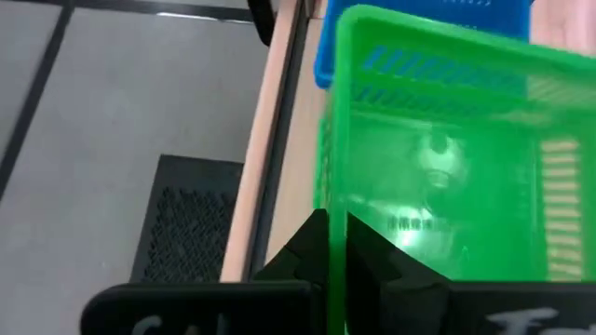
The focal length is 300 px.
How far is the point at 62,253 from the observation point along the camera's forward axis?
1.16 metres

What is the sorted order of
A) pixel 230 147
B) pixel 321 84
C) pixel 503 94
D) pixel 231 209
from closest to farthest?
pixel 503 94, pixel 321 84, pixel 231 209, pixel 230 147

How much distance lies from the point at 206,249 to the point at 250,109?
772 mm

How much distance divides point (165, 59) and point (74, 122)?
477mm

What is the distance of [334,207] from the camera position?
8.5 cm

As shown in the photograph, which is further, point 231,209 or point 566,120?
point 231,209

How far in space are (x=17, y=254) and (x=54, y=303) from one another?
0.26m

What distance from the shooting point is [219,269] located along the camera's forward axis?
573mm

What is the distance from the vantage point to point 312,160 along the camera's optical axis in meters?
0.30

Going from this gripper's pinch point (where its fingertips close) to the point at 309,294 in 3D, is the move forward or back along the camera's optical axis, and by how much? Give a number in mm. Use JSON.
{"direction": "back", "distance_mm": 74}

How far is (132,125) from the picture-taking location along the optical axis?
1275 mm

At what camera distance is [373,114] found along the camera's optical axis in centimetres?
16.7

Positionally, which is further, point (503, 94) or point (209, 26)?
point (209, 26)

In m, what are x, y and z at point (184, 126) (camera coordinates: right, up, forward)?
(-0.482, 0.185, 1.252)

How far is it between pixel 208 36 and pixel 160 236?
105.9 cm

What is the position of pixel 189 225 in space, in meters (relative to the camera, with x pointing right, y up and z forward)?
(-0.221, -0.110, 0.599)

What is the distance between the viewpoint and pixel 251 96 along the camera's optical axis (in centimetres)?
125.6

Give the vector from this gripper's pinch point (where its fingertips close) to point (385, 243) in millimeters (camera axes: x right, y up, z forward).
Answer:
(11, 0, -33)

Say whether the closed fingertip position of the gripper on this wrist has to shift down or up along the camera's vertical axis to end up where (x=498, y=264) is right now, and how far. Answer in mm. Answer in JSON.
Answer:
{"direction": "down", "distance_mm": 35}

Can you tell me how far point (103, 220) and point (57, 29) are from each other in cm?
99.3

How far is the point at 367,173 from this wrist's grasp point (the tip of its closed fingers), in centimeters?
6.1

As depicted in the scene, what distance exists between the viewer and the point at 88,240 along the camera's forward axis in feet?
3.83

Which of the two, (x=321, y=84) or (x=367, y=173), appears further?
(x=321, y=84)

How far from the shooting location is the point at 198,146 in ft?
4.01

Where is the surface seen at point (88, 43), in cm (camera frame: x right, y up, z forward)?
(-99.3, 59.7, 139.8)

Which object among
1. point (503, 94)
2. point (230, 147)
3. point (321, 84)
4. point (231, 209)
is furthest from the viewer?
point (230, 147)

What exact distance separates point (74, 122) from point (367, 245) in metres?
1.60
